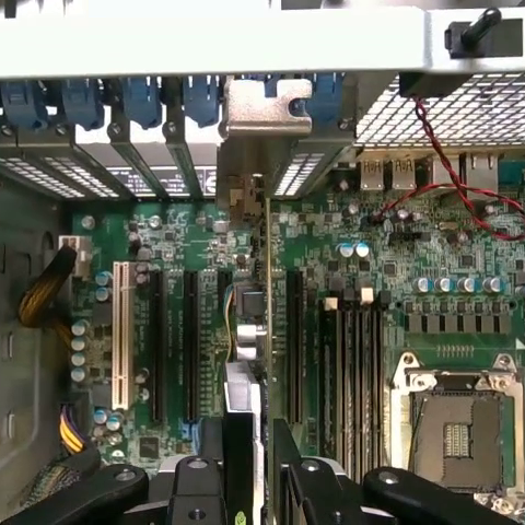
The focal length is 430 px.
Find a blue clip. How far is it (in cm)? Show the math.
Pixel: (85, 104)
Edges: (64, 106), (101, 101)
Span in the image = sqrt((101 - 64)^2 + (106 - 101)^2) = 37 px
Physical span ≈ 1.2 cm
Distance = focal length * physical span / span in the image = 430 * 1.2 / 37 = 13.9 cm
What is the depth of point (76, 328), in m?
0.257
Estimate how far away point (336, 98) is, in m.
0.140
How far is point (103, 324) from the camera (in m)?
0.260
